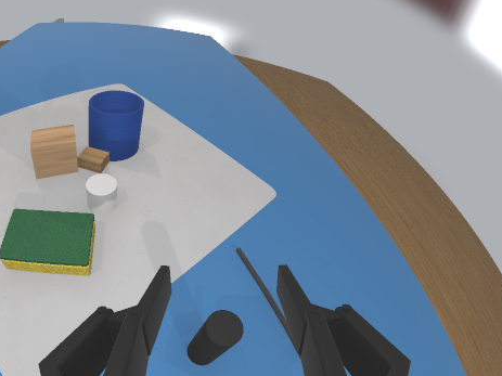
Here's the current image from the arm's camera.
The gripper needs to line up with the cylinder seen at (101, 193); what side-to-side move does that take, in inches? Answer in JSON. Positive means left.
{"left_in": 5.4}

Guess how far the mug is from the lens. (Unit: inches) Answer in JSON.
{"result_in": 12.9}

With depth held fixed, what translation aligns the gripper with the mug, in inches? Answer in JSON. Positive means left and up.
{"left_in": 5.6, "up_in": 4.4}

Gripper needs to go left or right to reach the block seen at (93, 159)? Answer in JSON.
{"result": "left"}

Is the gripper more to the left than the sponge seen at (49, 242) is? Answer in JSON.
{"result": false}

